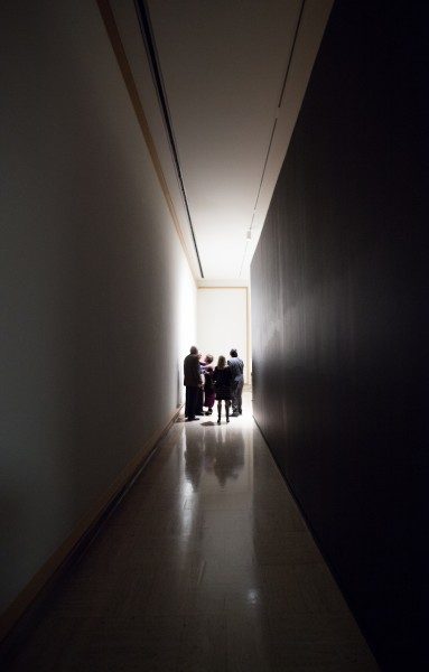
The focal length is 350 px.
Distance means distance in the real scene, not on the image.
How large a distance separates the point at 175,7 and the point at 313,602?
4.39 m

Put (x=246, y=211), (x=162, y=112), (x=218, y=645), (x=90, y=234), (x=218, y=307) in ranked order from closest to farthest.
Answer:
(x=218, y=645) < (x=90, y=234) < (x=162, y=112) < (x=246, y=211) < (x=218, y=307)

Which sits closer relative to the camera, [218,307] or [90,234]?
[90,234]

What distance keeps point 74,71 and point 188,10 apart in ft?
4.35

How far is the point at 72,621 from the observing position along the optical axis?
1.76 m

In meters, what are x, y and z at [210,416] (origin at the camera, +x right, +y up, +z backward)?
(-0.10, -1.80, -7.95)

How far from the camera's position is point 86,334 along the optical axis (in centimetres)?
259

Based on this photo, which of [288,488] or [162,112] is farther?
[162,112]

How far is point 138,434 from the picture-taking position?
4.05m

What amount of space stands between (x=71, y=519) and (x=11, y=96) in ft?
7.80

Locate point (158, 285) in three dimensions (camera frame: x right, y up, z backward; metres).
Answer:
(-0.87, 0.79, -5.47)

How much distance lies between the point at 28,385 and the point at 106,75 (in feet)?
9.18

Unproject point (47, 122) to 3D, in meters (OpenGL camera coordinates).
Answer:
(-0.97, 1.24, -2.05)

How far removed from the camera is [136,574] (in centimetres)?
214

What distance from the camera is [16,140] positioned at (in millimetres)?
1743

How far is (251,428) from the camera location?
251 inches

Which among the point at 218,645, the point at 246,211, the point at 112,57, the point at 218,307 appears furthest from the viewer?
the point at 218,307

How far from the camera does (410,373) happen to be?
121 cm

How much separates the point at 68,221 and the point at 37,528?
5.99 feet

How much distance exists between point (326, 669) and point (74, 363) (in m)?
2.06

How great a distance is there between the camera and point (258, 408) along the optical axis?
6484 mm

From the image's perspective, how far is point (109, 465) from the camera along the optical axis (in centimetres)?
298

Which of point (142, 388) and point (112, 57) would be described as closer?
point (112, 57)
